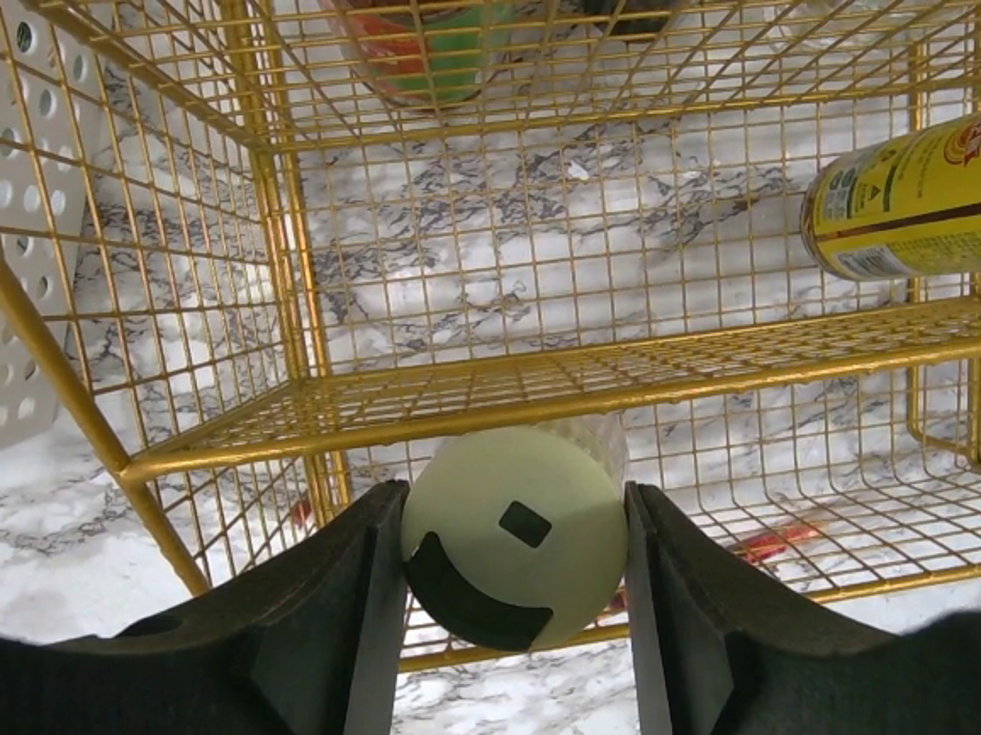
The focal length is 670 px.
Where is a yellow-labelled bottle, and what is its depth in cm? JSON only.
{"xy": [951, 189], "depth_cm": 15.4}
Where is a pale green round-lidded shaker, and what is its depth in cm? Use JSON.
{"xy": [510, 527], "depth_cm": 12.4}
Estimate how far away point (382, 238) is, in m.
0.26
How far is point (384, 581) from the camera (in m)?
0.12
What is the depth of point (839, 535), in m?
0.30
